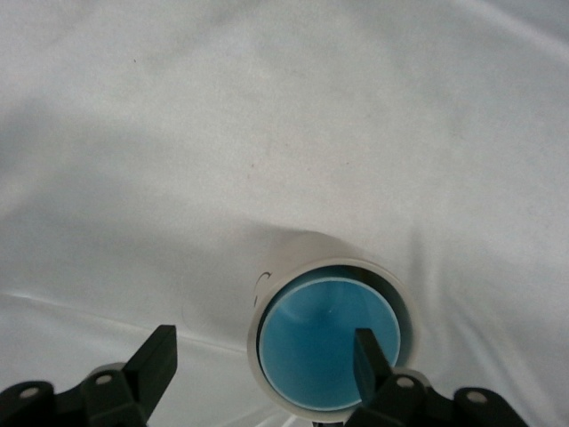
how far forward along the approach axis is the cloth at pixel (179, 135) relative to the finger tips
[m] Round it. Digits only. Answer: 0.08
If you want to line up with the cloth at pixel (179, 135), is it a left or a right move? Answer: left
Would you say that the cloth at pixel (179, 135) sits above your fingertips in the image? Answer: yes
